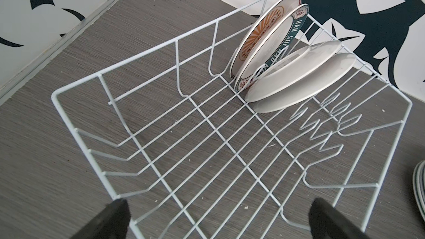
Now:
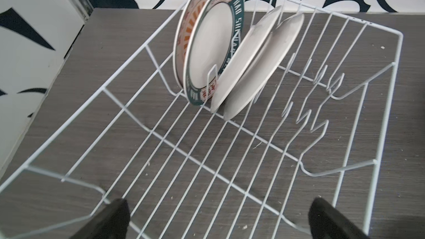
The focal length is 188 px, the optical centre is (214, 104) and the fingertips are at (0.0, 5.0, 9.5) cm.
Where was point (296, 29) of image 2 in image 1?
[347, 67]
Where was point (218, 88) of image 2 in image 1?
[261, 85]
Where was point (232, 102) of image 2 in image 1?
[267, 102]
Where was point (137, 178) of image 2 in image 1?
[164, 132]
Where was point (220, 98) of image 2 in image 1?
[263, 94]
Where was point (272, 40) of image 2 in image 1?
[321, 67]
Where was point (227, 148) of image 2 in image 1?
[249, 138]
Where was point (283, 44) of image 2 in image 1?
[332, 74]
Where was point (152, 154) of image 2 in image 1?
[183, 118]
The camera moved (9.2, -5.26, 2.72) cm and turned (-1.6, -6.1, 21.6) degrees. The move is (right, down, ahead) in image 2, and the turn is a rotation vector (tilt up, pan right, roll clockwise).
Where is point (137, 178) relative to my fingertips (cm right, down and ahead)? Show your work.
Match in image 1: (164, 132)
Lens distortion: small
Without the rotation = (164, 132) rotated by (1.6, 6.1, -21.6) degrees = (197, 139)
Parallax in x = 197 - 137 = 60 px
Pixels from centre = 197 - 214 = -17 px
Depth = (focal length * move right - pixels from centre * move ahead) / parallax = (188 * 9.2 - (-17) * 2.72) / 60 = (1729.6 - (-46.24)) / 60 = 1775.84 / 60 = 29.6 cm
Right of the camera ≈ -12.3 cm
Down from the camera ≈ 10.9 cm
From the fingertips = (right, down, depth) - fingertips = (-12.3, 10.9, 29.6) - (0.0, 5.0, 9.5) = (-12.3, 5.9, 20.1) cm
Would the fingertips close on that exact spot? no
